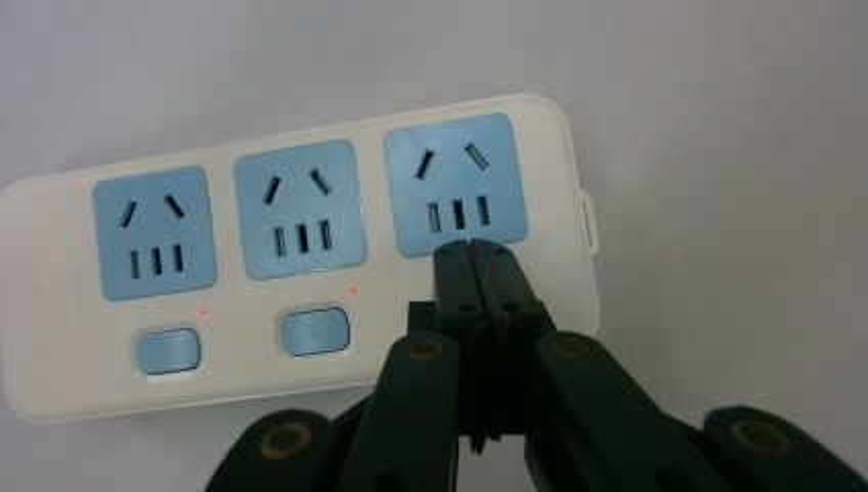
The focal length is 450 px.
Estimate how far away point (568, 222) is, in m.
0.115
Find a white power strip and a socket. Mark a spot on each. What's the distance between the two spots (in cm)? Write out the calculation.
White power strip: pixel (295, 339), depth ≈ 11.8 cm
Socket: pixel (457, 183), depth ≈ 11.7 cm
Offset across the image ≈ 6.0 cm
Depth offset = 11.8 - 11.7 = 0.1 cm
Total distance = sqrt(offset across the image^2 + depth offset^2) = sqrt(6.0^2 + 0.1^2) = 6.0 cm
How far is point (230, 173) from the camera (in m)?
0.122
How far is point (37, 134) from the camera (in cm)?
16.1
